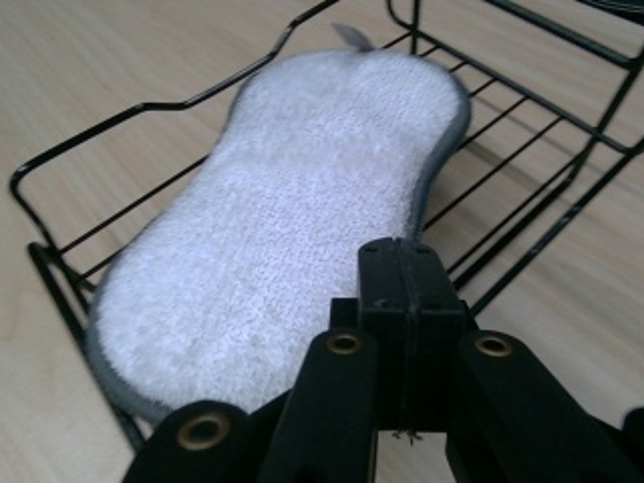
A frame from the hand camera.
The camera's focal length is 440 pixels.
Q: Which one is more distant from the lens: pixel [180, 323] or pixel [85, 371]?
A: Pixel [85, 371] is farther.
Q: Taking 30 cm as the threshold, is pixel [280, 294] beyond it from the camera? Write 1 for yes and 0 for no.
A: 0
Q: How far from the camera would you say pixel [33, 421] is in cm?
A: I'd say 17.3 cm.
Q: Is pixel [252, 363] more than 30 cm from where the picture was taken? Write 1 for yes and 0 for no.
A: 0
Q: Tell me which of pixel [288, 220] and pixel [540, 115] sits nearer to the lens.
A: Pixel [288, 220], it seems.
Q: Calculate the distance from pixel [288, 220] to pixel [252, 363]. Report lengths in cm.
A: Around 4.5 cm.
